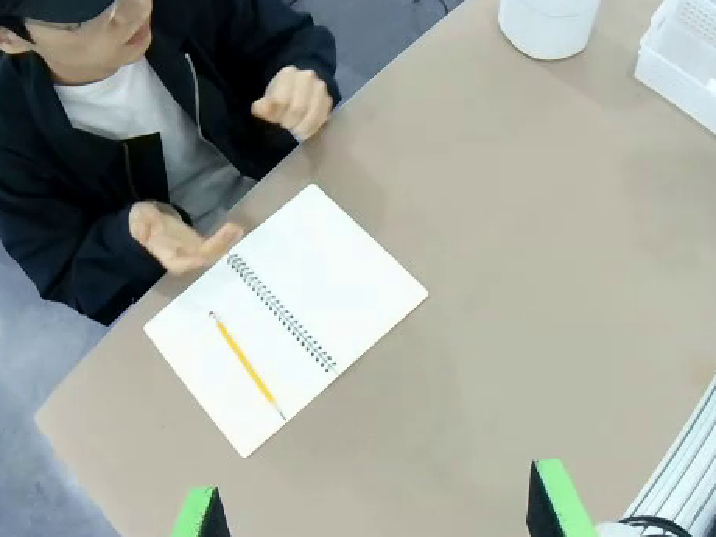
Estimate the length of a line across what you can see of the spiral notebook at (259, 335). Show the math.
Physical size ≈ 27.8 cm
Edges: (193, 394), (371, 238)
Size in pixels = √((371 - 193)² + (394 - 238)²) = 237 px
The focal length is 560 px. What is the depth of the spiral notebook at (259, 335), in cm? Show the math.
Distance from the camera = focal length · physical size / size in pixels = 560 · 27.8 / 237 = 65.7 cm
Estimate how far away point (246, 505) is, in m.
0.59
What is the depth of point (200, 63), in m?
0.66
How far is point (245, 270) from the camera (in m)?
0.68
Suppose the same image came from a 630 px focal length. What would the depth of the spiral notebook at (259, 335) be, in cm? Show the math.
Distance from the camera = focal length · physical size / size in pixels = 630 · 27.8 / 237 = 73.9 cm
